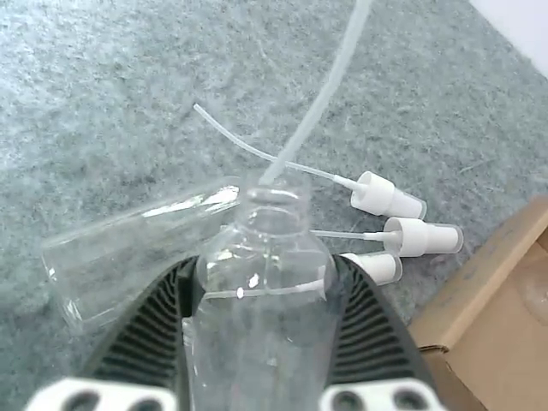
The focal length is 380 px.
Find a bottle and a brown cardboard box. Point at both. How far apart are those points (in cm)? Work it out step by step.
Bottle: at (272, 368), depth ≈ 12.0 cm
Brown cardboard box: at (482, 342), depth ≈ 21.1 cm
Offset across the image ≈ 11.5 cm
Depth offset = 21.1 - 12.0 = 9.1 cm
Total distance = √(offset across the image² + depth offset²) = √(11.5² + 9.1²) = 14.7 cm
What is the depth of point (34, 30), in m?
0.228
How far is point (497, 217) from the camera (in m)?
0.256
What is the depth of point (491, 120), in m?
0.304
